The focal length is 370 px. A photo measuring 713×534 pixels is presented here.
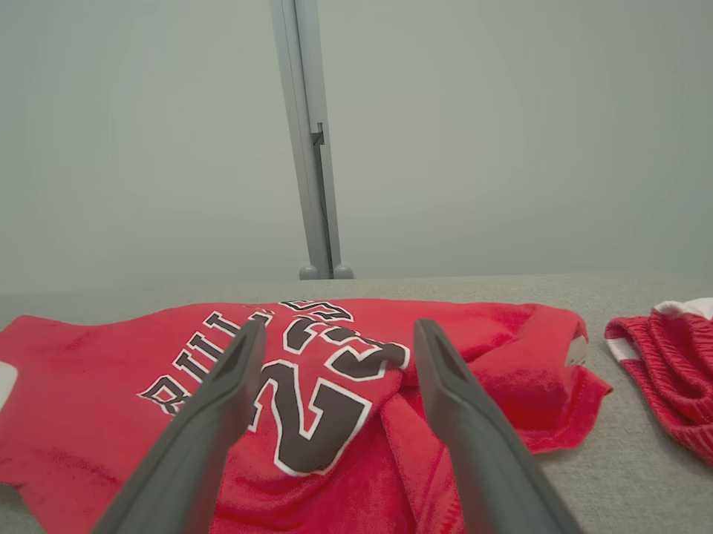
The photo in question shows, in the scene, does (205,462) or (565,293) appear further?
(565,293)

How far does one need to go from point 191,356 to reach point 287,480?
123mm

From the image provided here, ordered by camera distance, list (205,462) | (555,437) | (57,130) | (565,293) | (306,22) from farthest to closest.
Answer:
(57,130) > (306,22) > (565,293) > (555,437) > (205,462)

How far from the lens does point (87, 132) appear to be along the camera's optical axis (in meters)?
0.665

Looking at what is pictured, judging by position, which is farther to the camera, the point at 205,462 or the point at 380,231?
the point at 380,231

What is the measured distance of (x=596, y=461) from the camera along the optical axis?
183mm

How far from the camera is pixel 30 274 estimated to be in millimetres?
802

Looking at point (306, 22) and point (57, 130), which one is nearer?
point (306, 22)

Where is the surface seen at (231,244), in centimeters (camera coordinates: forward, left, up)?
(73.3, 25.7, 4.6)

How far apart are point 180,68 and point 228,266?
1.184 feet

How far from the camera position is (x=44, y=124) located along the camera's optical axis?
0.664m

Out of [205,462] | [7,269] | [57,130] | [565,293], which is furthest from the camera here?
[7,269]

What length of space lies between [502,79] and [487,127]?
0.224ft

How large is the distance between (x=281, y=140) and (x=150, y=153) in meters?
0.255

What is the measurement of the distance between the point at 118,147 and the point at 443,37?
596 millimetres

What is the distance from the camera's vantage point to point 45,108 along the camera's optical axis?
0.652 metres

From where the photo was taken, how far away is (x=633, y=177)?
621mm

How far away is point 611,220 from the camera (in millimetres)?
650

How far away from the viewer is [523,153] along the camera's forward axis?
0.623 metres

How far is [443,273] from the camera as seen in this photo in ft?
2.344

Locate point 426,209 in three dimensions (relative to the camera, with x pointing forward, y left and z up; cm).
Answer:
(67.2, -12.2, 10.1)

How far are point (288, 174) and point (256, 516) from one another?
1.979ft

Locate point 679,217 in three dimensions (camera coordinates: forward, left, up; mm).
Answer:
(638, -536, 81)
